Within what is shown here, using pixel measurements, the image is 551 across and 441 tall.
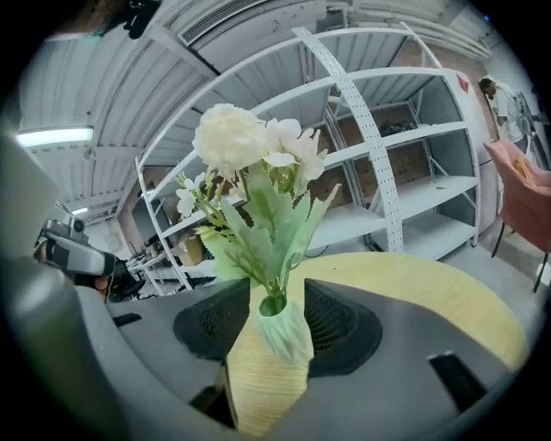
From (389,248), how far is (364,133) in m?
0.659

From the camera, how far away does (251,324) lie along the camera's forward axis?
235 millimetres

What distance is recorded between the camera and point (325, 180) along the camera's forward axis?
1.224 metres

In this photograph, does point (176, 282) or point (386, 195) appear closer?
point (386, 195)

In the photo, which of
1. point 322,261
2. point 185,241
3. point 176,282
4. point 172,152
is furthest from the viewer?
point 176,282

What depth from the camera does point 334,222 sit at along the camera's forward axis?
0.881m

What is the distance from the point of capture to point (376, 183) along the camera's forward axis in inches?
42.91

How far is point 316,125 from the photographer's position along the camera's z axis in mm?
1034

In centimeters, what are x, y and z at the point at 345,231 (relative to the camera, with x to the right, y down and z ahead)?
(39.5, 7.2, 68.9)

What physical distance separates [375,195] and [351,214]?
24.8cm

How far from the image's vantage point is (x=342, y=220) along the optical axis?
2.789 ft

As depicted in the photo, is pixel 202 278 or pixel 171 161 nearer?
pixel 171 161

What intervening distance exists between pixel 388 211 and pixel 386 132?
574 mm

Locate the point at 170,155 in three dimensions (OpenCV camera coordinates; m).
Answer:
(-1.227, -0.730, 1.172)

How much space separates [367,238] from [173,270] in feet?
10.995

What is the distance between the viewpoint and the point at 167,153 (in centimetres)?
111.3

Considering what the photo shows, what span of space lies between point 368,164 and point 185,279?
2.312m

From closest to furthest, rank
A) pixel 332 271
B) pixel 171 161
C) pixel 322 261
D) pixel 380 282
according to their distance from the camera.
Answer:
pixel 380 282
pixel 332 271
pixel 322 261
pixel 171 161

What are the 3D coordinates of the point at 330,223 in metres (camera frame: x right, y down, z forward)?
(0.388, 0.036, 0.897)

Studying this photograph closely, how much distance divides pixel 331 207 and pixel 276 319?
4.318 ft

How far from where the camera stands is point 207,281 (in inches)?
76.06

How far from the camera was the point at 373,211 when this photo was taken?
0.804 meters

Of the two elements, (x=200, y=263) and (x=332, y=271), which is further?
(x=200, y=263)
